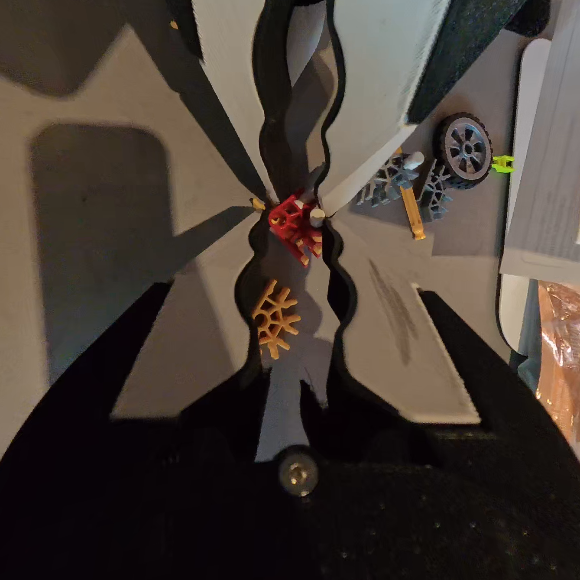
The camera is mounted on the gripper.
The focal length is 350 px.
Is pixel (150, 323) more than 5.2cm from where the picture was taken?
yes
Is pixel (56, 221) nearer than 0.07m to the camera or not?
no
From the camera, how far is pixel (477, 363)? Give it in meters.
The camera is 0.074m from pixel (477, 363).
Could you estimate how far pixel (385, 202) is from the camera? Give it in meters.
0.171m from the camera.
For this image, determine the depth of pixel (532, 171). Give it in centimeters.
It's roughly 15.6cm from the lens.
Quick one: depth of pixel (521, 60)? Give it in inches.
It's roughly 8.6in from the lens.
